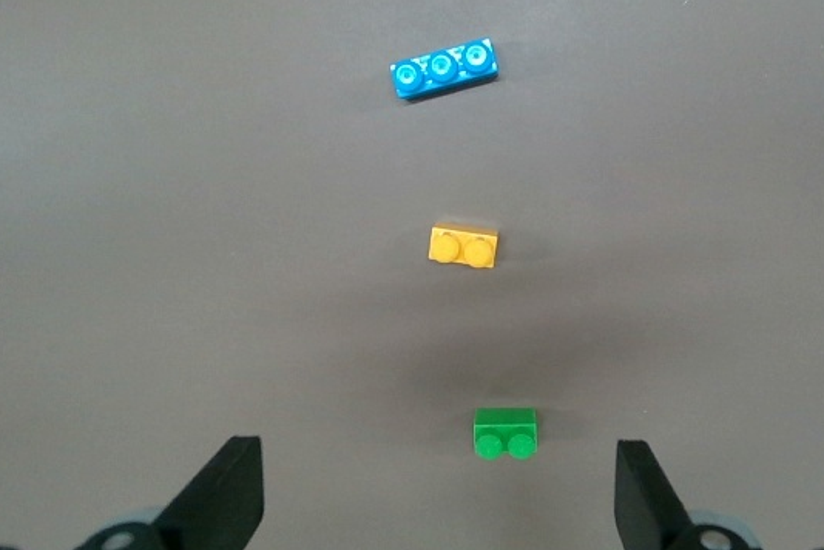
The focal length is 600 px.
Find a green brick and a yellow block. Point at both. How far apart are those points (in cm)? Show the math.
Green brick: pixel (508, 434), depth: about 59.5 cm
Yellow block: pixel (463, 247), depth: about 56.3 cm
Offset in the image plane: about 19.2 cm
Depth offset = 59.5 - 56.3 = 3.2 cm
Total distance = sqrt(offset in the image plane^2 + depth offset^2) = sqrt(19.2^2 + 3.2^2) = 19.5 cm
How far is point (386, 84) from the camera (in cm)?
57.8
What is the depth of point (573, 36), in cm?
56.7
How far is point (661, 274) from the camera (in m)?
0.602
